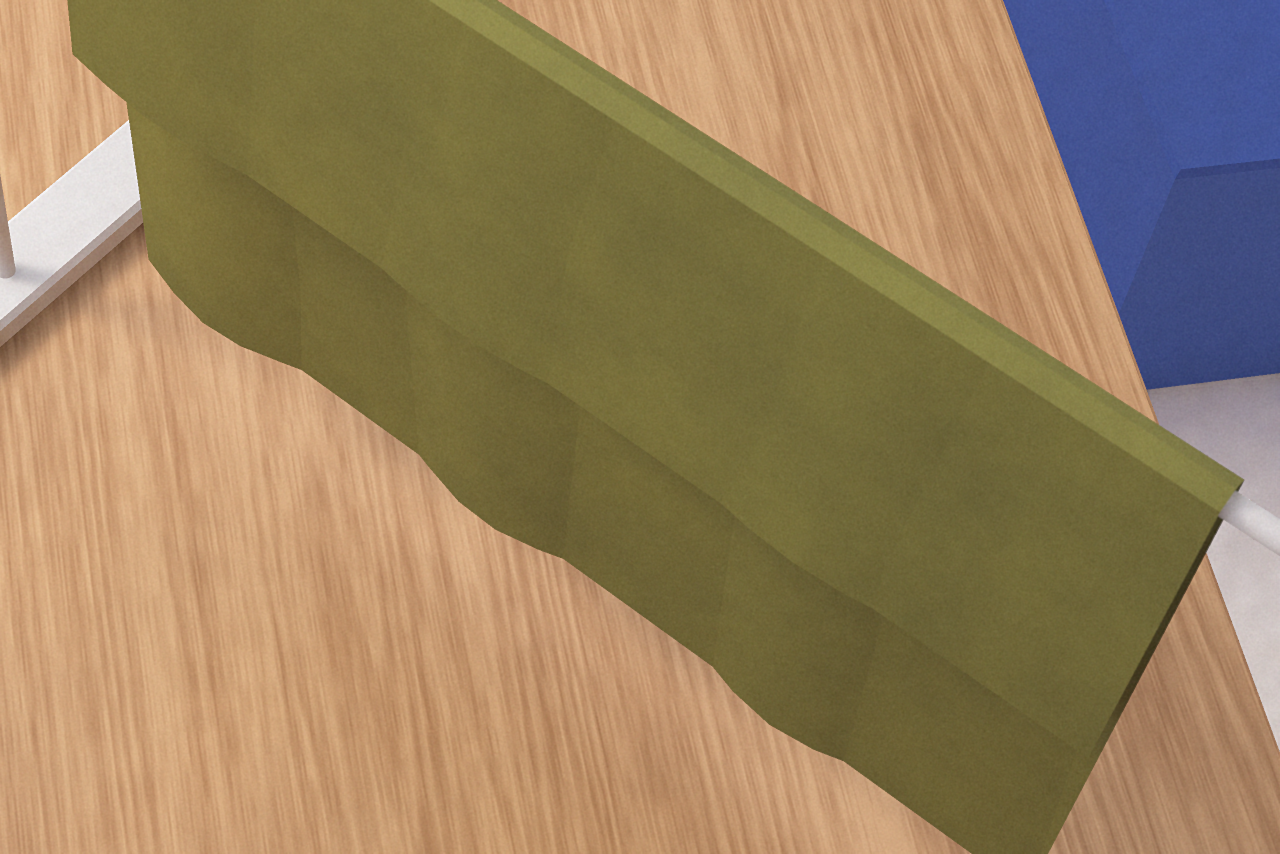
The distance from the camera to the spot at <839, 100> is 100 centimetres.
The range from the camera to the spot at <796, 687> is 77 centimetres.
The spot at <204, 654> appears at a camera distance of 85 centimetres.
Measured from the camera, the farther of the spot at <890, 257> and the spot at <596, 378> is the spot at <596, 378>.
